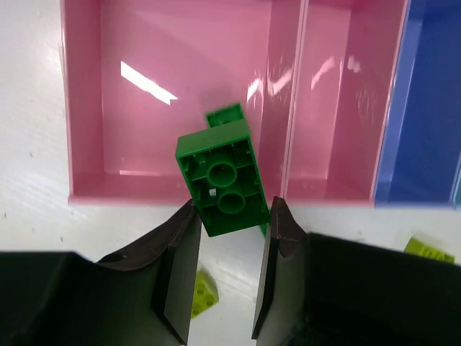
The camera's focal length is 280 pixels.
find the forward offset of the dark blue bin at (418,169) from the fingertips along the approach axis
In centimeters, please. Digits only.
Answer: 9.3
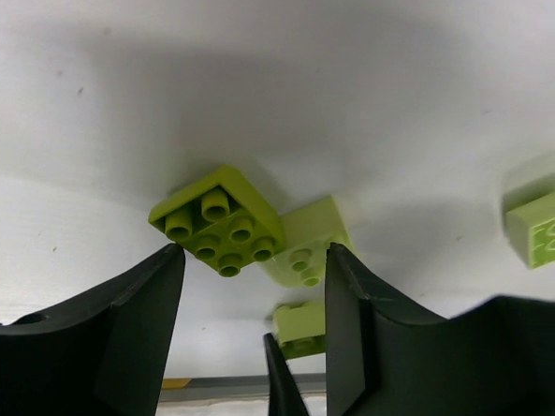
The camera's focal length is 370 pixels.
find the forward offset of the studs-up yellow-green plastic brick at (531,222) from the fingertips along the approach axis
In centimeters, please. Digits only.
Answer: 2.1
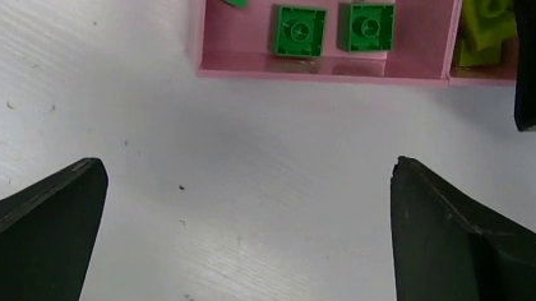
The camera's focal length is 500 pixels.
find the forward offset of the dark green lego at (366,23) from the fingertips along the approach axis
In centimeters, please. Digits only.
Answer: 18.6
